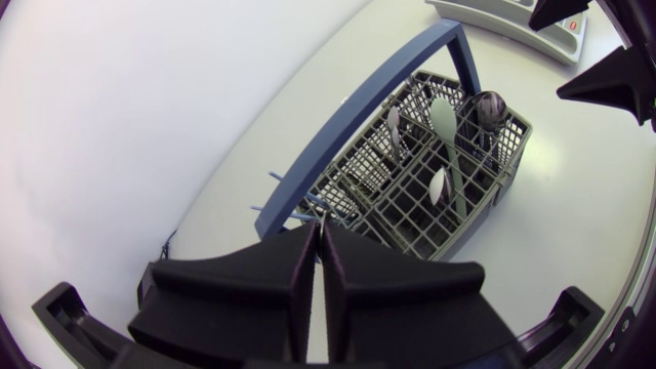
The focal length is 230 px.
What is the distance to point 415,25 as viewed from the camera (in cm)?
44.6

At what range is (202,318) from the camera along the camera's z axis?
0.033 m

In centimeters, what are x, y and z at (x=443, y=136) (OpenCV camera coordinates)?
(11.1, -2.7, 18.4)

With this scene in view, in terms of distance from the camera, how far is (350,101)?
13.1cm

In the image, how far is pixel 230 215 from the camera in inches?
21.43

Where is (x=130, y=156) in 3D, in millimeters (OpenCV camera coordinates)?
(-564, -33, 531)

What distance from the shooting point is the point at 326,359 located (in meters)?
0.255

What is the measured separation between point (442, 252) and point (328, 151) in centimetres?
11.7

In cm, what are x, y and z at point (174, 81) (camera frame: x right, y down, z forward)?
(-38.7, -23.1, 51.0)

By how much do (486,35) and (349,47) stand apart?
13.93 inches

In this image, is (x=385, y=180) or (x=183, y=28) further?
(x=183, y=28)

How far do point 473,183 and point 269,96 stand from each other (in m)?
0.636

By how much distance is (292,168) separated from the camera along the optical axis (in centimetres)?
13.9

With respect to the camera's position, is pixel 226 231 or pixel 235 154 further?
pixel 235 154

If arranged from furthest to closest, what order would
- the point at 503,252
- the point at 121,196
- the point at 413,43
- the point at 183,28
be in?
the point at 121,196
the point at 183,28
the point at 503,252
the point at 413,43

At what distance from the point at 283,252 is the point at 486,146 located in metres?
0.189

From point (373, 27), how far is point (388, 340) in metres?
0.668

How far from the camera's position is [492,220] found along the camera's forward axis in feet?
0.721

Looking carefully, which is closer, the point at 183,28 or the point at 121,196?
the point at 183,28

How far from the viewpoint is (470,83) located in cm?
16.7

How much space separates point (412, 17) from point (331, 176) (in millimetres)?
495

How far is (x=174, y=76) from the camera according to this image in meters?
0.503

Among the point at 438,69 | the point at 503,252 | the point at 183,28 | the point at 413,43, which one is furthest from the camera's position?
the point at 183,28
